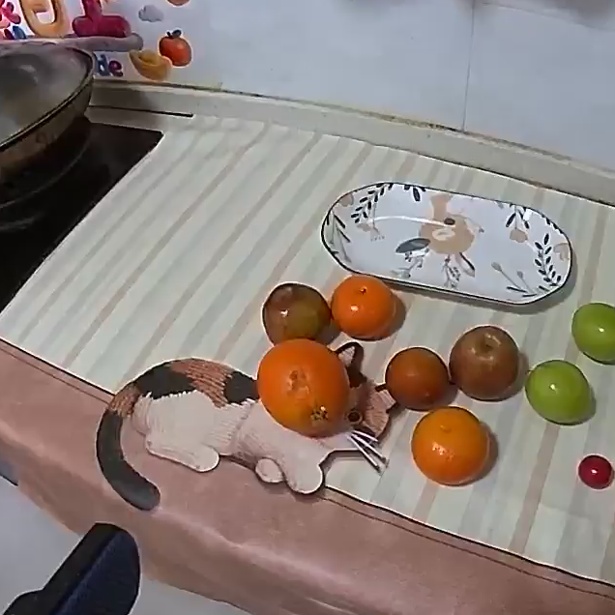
If the image were wrongly displayed as its mirror image, which way would one look from the big orange near x=302, y=380 to find the wok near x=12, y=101, left or right?
Right
In image terms, which way, right or left, should the gripper shift to go from the wok over to the big orange near x=302, y=380?
Right
If pixel rows were numbered from the bottom of the photo upward, which of the big orange near x=302, y=380 or the wok would sit on a higher-numbered row?
The wok
